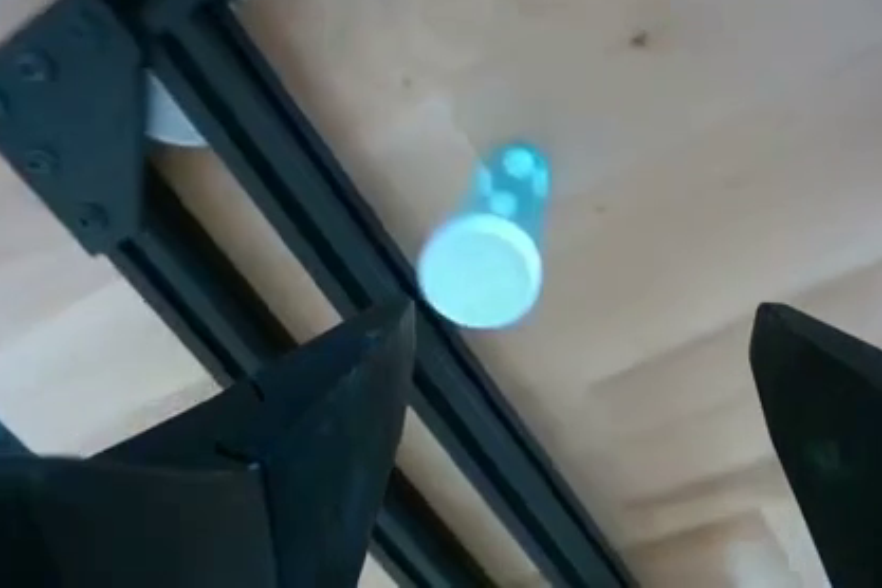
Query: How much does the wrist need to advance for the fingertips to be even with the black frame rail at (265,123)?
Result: 3.6 in.
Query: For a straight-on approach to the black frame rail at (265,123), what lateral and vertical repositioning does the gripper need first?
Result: Left: 3.2 in; up: 0.6 in.
